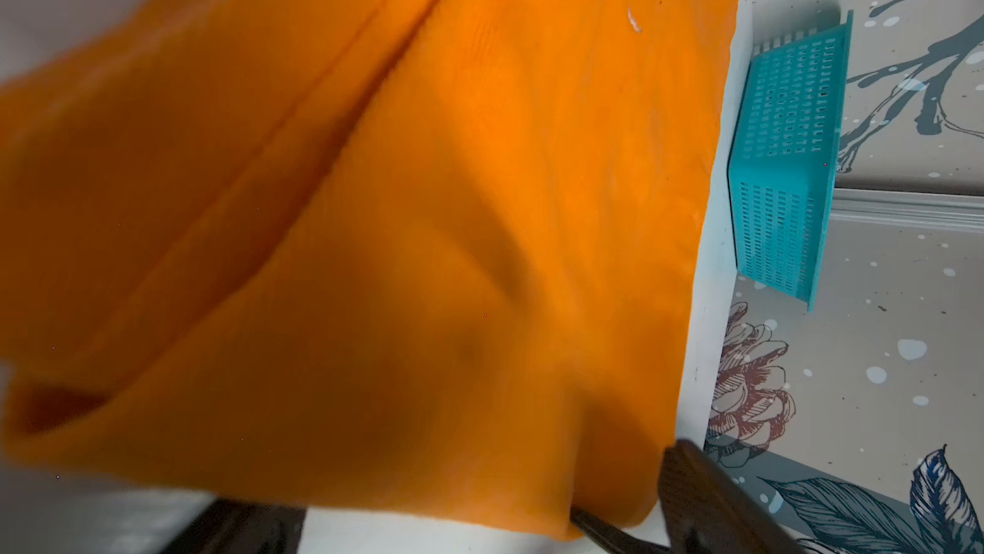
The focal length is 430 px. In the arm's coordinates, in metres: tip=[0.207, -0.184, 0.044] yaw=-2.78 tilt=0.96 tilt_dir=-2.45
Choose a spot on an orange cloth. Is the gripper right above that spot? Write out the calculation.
Orange cloth: pixel (444, 178)
Going straight down, the gripper lands at: (435, 428)
Offset right in the picture: about 0.004 m
Offset up in the picture: about 0.057 m
Picture right, in the arm's axes = (cos(yaw), sin(yaw)) = (cos(-2.78), sin(-2.78)) = (-0.935, -0.354)
Picture up, in the arm's axes = (-sin(yaw), cos(yaw)) = (0.354, -0.935)
Move = offset right * picture right + offset up * picture up = 0.004 * (-0.935, -0.354) + 0.057 * (0.354, -0.935) = (0.016, -0.055) m
Goal = tip + move = (0.207, -0.184) + (0.016, -0.055) = (0.223, -0.239) m
Length of the move = sqrt(0.016^2 + (-0.055)^2) = 0.057 m
Lined up (within 0.02 m)? 0.057 >= 0.02, so no
